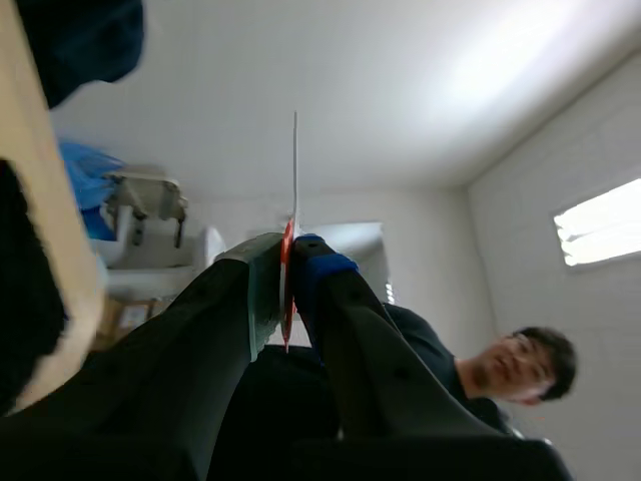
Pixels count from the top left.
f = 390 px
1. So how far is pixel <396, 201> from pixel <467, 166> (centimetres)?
approx 52.0 centimetres
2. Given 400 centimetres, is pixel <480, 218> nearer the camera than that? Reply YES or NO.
YES
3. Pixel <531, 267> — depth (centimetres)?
Roughly 213.2 centimetres.
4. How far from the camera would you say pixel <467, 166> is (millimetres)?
It's about 2349 millimetres away.
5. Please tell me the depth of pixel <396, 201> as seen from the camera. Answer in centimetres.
Its depth is about 266.0 centimetres.
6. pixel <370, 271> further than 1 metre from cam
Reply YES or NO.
YES
